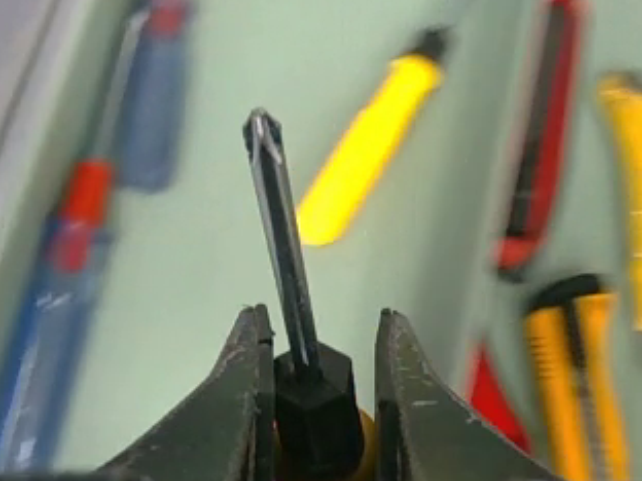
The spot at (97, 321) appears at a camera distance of 0.309 m.
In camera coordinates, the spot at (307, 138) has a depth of 0.322 m.
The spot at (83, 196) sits 0.302 m from the camera.
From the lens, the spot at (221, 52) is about 0.334 m away.
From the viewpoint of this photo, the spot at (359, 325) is 0.301 m away.
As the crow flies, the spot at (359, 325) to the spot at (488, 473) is 0.222 m.
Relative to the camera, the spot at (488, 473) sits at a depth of 0.079 m.
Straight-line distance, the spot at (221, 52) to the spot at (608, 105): 0.188 m.
